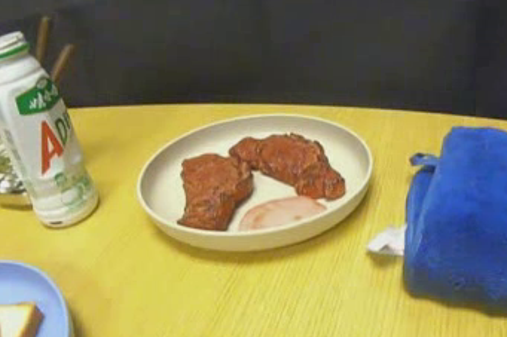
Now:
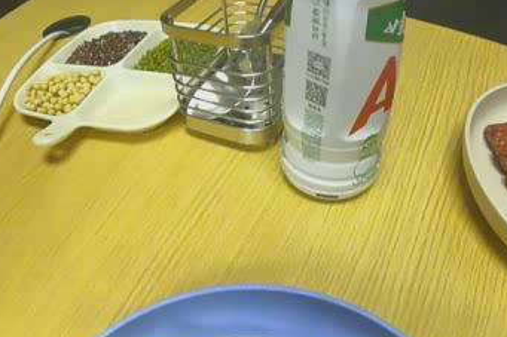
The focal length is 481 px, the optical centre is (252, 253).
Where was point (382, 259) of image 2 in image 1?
[80, 255]
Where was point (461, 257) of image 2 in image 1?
[132, 245]
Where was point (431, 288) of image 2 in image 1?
[103, 265]
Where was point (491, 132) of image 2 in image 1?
[186, 163]
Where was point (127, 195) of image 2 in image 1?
out of view
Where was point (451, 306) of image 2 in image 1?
[112, 273]
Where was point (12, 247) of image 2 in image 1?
out of view
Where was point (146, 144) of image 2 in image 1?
out of view
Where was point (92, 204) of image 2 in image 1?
out of view
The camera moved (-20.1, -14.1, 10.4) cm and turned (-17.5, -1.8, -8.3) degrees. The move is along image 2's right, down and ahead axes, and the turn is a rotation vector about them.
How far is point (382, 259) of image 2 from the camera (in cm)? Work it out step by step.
In image 1: (80, 255)
Lens distortion: too large to triangulate
Depth by eye ≈ 26.9 cm
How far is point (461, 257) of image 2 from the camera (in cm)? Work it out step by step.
In image 1: (132, 245)
Lens distortion: too large to triangulate
Depth by eye ≈ 26.6 cm
